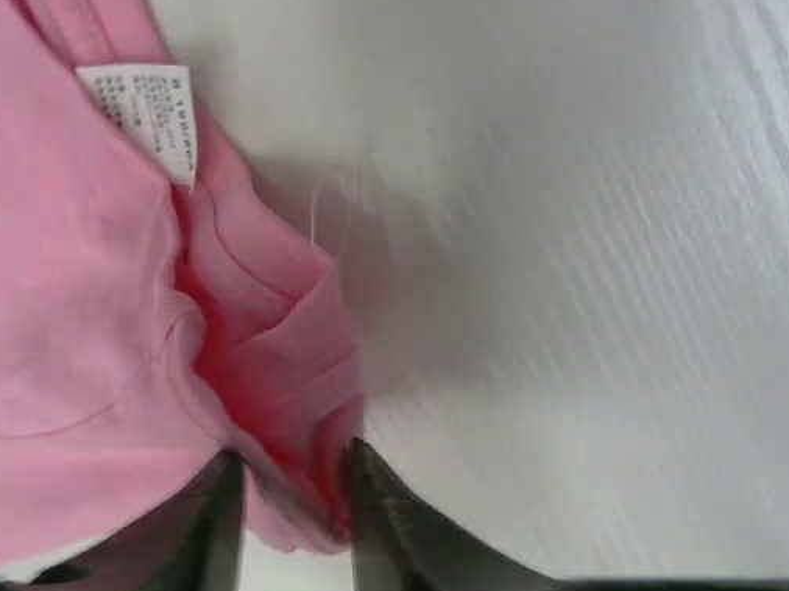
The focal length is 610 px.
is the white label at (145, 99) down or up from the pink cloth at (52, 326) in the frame up
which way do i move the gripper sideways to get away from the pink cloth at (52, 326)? right
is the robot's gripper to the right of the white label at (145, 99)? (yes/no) Yes.
